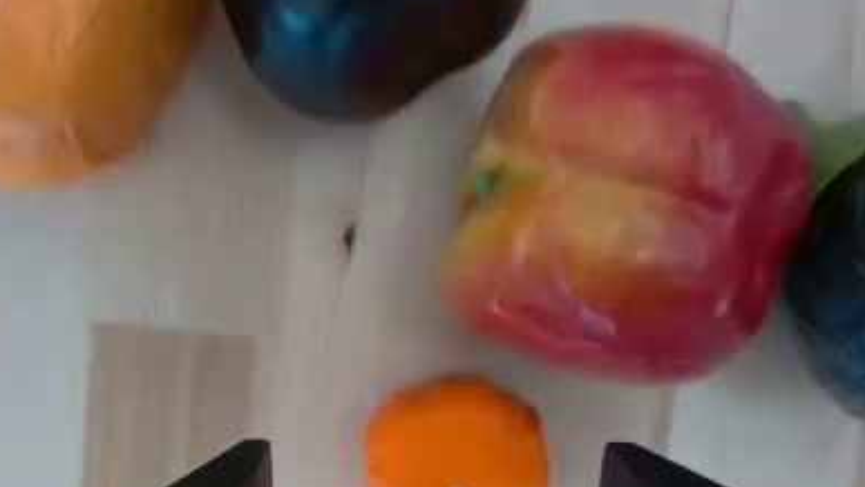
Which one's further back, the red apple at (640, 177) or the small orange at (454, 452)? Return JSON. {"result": "small orange"}
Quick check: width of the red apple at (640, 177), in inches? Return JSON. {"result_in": 2.1}
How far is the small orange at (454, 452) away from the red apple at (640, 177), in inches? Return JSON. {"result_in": 2.4}
